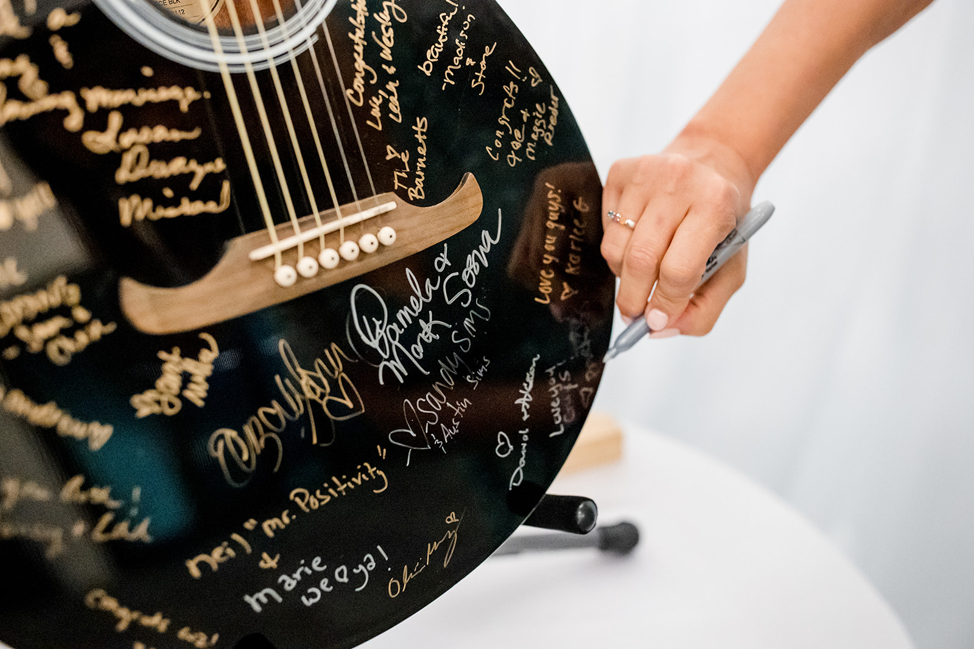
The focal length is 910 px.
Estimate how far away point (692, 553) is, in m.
0.583
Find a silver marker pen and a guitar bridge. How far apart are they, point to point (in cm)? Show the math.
Silver marker pen: at (711, 269), depth ≈ 49.6 cm
Guitar bridge: at (259, 275), depth ≈ 36.7 cm
Difference in the image plane ≈ 21.5 cm
Depth difference = 49.6 − 36.7 = 12.9 cm
Distance = √(difference in the image plane² + depth difference²) = √(21.5² + 12.9²) = 25.1 cm
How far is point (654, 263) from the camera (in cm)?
47.1
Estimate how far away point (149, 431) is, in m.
0.351
